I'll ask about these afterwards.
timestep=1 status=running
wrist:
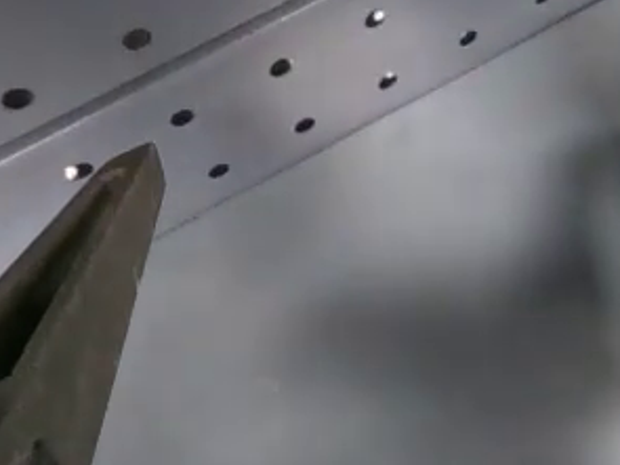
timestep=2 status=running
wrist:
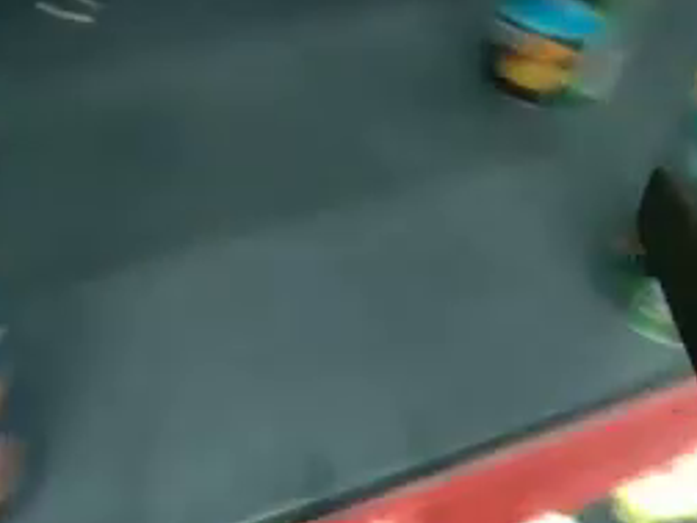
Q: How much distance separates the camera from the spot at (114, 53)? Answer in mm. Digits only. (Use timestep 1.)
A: 153
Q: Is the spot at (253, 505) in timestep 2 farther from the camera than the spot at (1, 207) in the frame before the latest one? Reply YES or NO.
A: YES
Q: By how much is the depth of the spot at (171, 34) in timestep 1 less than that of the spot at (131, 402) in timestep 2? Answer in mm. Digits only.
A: 232
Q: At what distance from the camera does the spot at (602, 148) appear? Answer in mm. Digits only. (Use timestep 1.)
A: 187
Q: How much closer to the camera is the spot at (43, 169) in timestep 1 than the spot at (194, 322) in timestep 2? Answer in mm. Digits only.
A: 250
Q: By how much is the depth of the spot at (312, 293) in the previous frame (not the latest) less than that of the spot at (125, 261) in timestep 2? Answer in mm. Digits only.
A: 247
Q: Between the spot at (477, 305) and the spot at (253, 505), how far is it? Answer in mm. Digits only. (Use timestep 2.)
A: 149
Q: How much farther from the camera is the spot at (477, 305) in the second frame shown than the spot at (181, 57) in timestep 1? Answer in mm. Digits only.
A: 282
